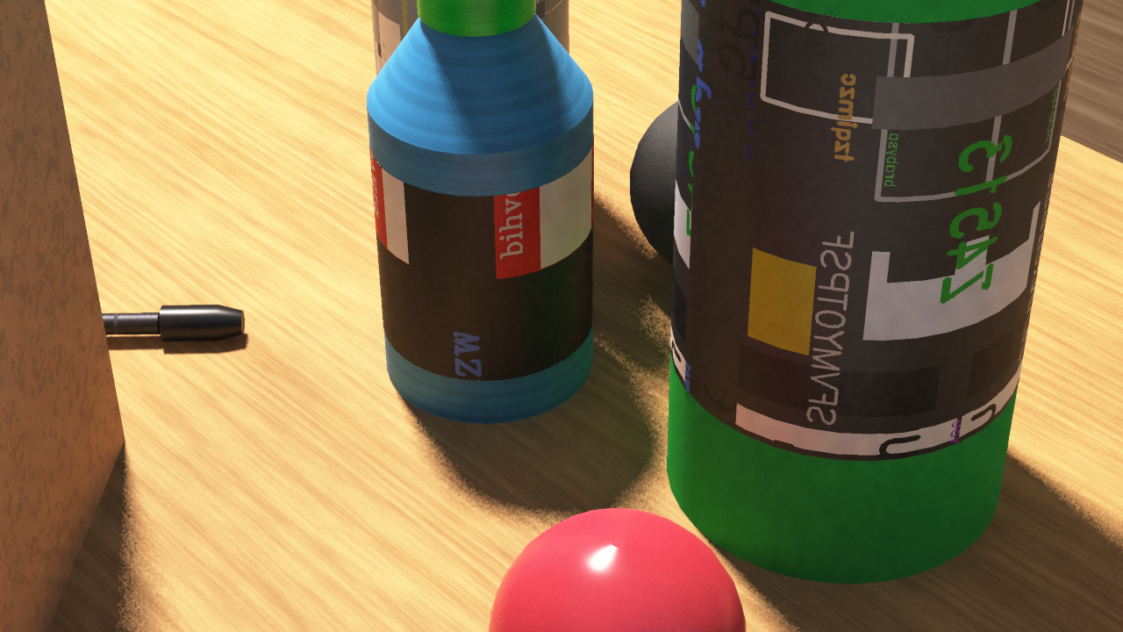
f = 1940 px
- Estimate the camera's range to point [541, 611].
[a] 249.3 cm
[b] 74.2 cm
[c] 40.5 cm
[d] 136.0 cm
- c
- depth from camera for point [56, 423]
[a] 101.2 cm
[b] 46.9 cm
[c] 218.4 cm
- b
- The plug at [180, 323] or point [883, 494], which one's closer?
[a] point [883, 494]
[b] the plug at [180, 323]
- a
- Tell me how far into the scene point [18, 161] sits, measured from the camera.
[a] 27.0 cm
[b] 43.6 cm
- b
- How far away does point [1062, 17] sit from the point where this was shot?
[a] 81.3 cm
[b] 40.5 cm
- b
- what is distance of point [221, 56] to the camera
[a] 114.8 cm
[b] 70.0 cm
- b
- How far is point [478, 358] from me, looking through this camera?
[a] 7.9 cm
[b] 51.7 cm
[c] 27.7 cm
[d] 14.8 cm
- b
